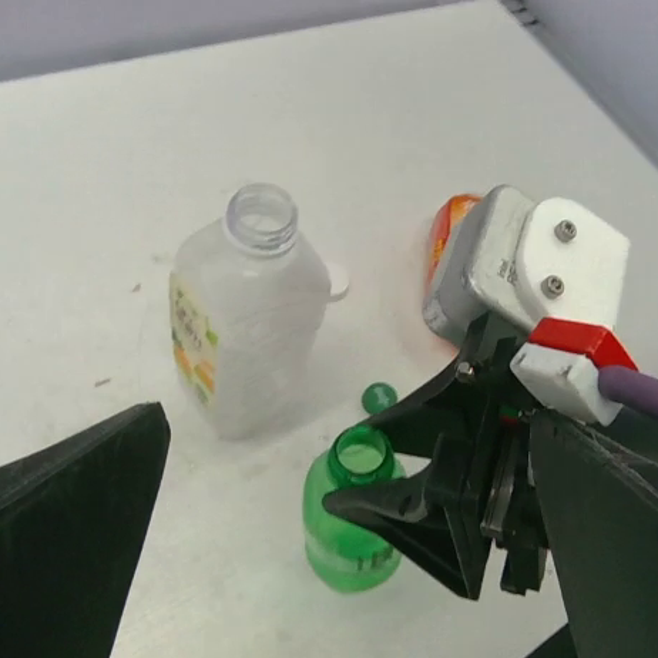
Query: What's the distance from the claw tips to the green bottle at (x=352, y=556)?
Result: 19.8 centimeters
